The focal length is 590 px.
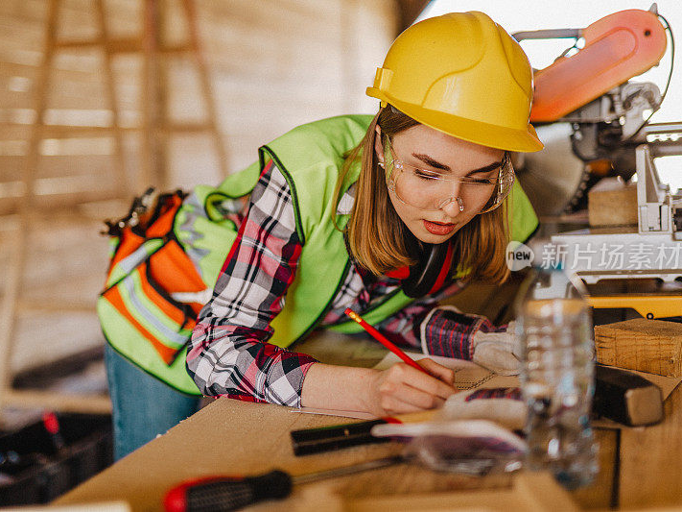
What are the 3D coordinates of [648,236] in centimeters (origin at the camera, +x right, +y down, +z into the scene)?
(59, -4, 114)

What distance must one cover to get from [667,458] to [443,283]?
73cm

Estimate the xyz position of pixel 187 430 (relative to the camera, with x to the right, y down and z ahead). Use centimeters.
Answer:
(-22, 26, 86)

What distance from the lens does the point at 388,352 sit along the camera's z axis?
1.29 meters

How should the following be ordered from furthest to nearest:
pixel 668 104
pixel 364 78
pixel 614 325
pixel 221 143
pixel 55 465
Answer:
pixel 364 78
pixel 668 104
pixel 221 143
pixel 55 465
pixel 614 325

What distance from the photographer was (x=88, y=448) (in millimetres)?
2189

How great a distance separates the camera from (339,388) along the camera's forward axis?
0.93m

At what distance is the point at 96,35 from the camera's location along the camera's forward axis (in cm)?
291

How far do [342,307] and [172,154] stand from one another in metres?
2.57

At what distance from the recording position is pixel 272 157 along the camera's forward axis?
1.15m

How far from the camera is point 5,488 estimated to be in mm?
1790

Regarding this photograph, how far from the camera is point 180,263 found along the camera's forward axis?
1378 mm

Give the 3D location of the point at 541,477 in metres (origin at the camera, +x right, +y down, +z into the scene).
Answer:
(0.21, 0.23, 0.61)

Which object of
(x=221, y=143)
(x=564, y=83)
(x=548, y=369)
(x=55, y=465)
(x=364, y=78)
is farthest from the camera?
(x=364, y=78)

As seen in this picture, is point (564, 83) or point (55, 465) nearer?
point (564, 83)

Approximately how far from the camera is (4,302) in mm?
2563

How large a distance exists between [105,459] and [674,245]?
2128mm

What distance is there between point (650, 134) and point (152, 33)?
2.00 meters

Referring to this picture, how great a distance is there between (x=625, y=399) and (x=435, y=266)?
52 centimetres

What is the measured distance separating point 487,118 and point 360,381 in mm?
481

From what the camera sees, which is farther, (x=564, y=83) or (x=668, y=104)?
(x=668, y=104)

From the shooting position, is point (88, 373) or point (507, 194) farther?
point (88, 373)

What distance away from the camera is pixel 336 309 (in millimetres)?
1362
